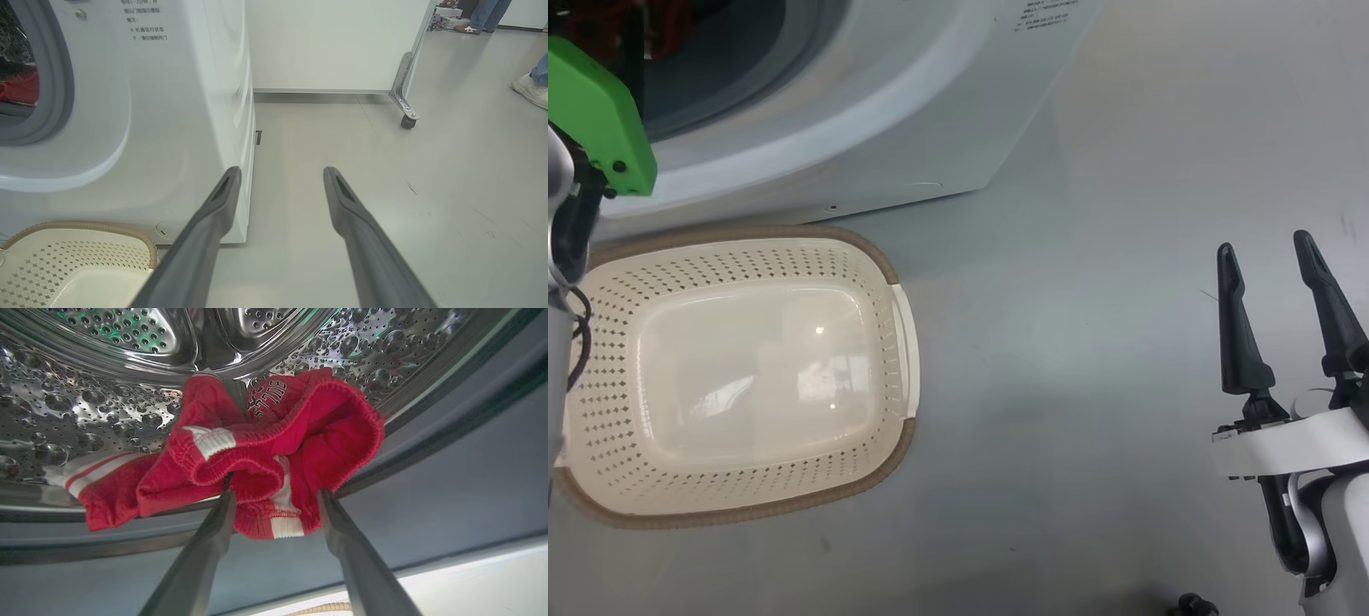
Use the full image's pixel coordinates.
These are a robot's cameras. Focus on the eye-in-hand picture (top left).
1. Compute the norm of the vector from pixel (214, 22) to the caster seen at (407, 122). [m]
0.764 metres
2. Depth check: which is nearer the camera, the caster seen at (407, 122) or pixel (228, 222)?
pixel (228, 222)
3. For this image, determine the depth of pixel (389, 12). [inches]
25.8 inches
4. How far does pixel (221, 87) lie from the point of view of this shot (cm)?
25.9 centimetres
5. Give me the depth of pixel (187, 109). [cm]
21.0 centimetres
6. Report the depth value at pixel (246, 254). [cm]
43.7 centimetres
